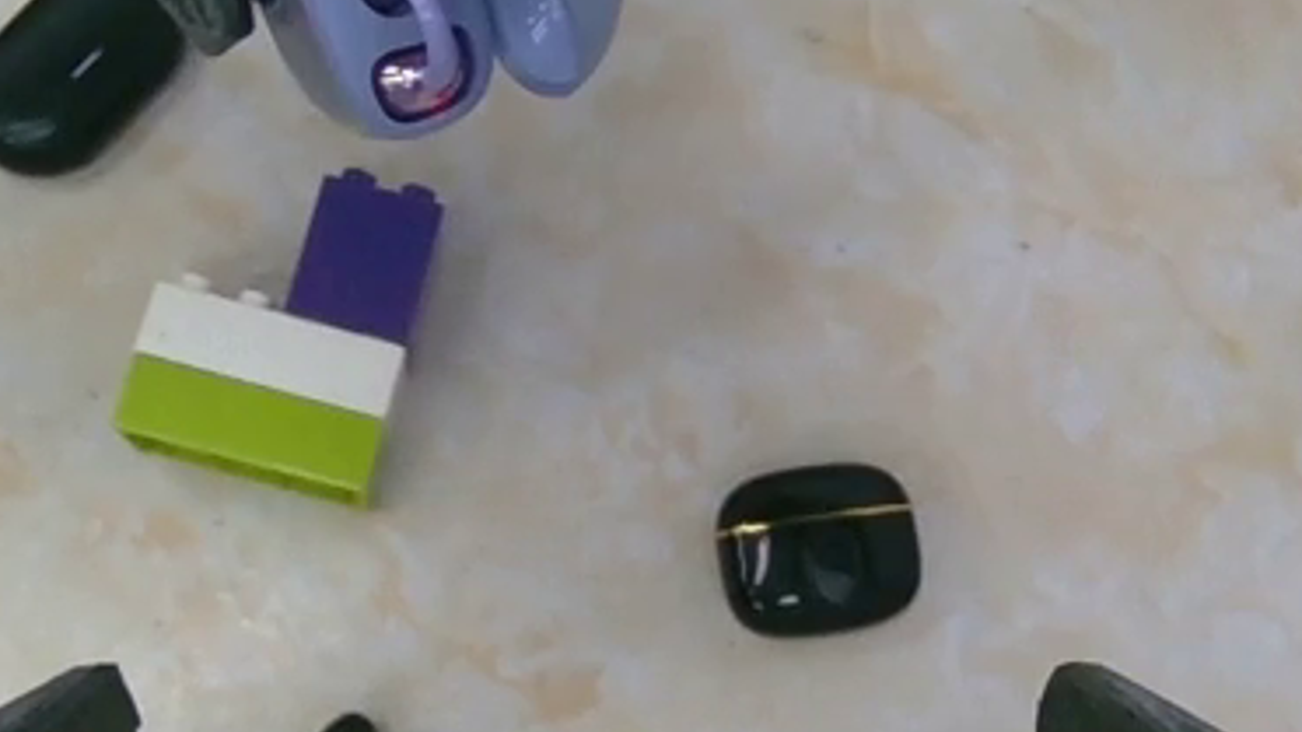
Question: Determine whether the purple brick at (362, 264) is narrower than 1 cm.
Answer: no

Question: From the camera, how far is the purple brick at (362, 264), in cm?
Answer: 38 cm

